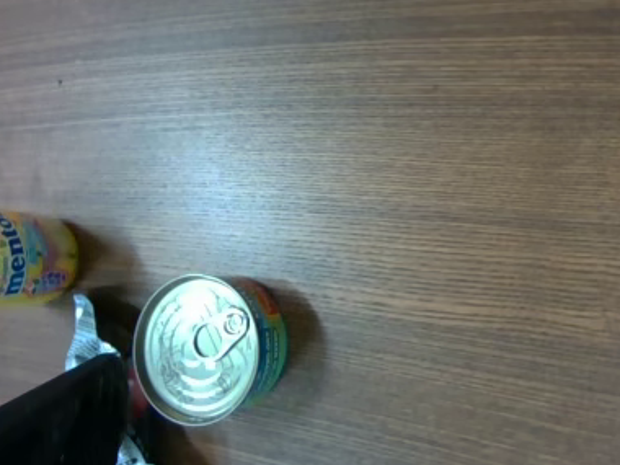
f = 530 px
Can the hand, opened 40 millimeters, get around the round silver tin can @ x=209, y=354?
no
